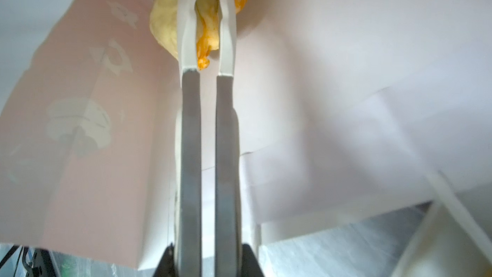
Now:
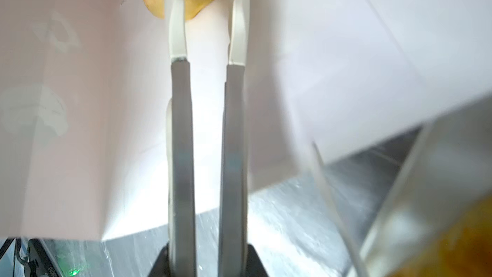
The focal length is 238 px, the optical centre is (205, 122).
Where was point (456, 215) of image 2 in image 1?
[481, 271]
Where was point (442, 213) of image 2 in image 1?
[466, 268]
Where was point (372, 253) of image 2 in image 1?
out of view
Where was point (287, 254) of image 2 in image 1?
out of view
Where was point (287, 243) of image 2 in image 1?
out of view
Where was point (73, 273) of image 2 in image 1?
out of view
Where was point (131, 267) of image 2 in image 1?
out of view
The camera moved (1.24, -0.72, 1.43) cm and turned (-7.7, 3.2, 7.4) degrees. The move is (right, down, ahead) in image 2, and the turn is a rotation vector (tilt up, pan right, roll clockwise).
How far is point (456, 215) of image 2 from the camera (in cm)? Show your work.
Match in image 1: (481, 271)
Lens distortion: small, but non-square pixels can throw off triangulation
Estimated depth ≈ 11.0 cm
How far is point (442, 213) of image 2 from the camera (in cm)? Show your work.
Match in image 1: (466, 268)
Lens distortion: small, but non-square pixels can throw off triangulation
Estimated depth ≈ 11.3 cm
